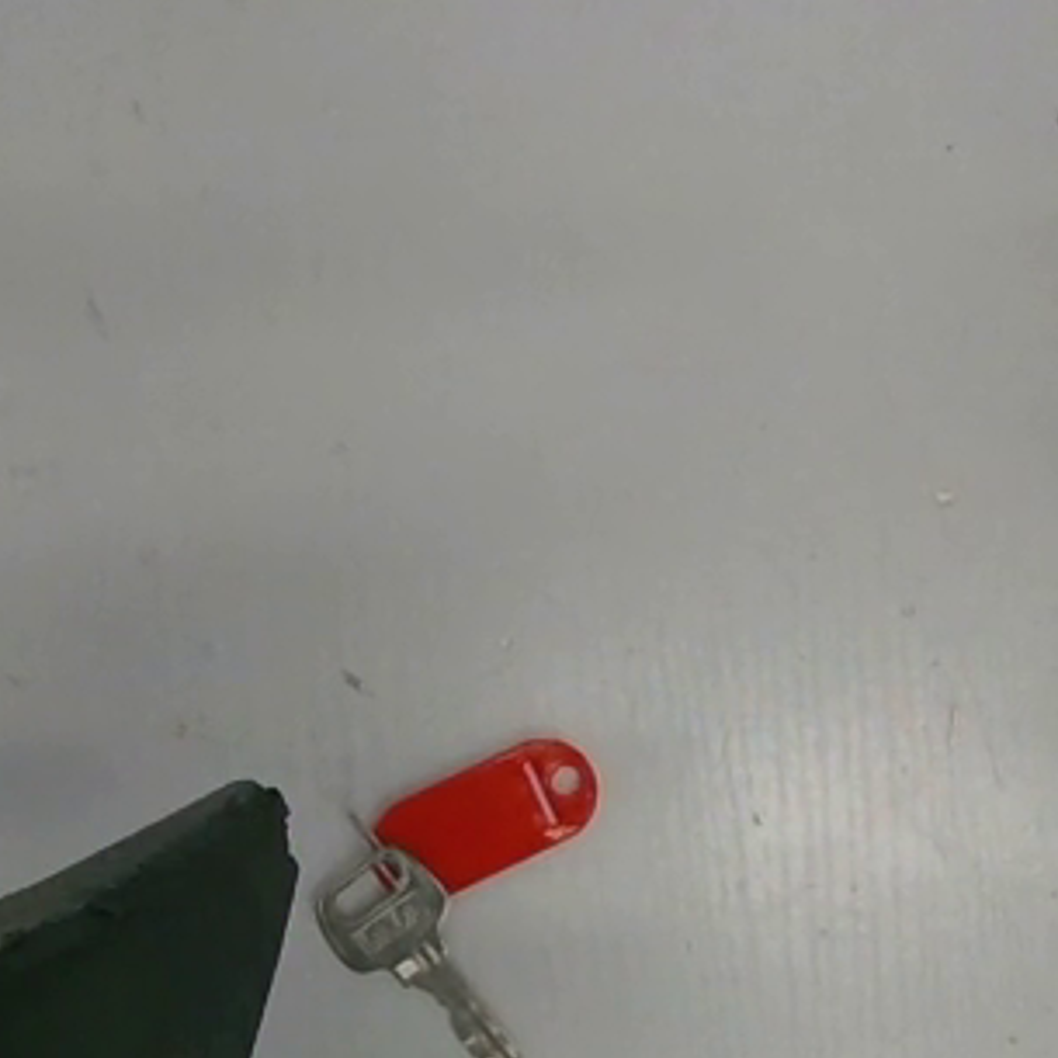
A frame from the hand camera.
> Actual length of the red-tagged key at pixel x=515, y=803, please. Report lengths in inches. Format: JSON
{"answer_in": 1.6}
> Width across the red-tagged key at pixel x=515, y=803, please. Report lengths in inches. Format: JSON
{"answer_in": 0.9}
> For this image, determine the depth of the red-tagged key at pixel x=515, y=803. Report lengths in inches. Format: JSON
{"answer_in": 11.0}
